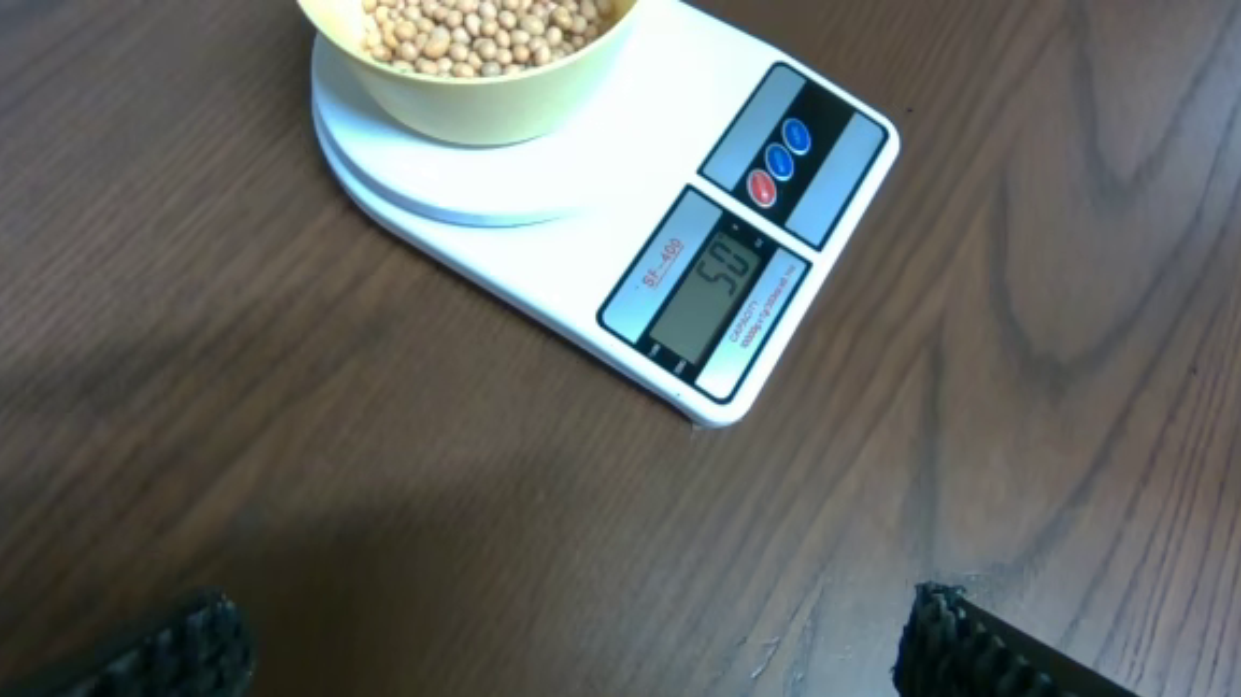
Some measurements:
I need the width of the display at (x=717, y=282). 0.020 m
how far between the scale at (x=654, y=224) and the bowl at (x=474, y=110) 0.076 m
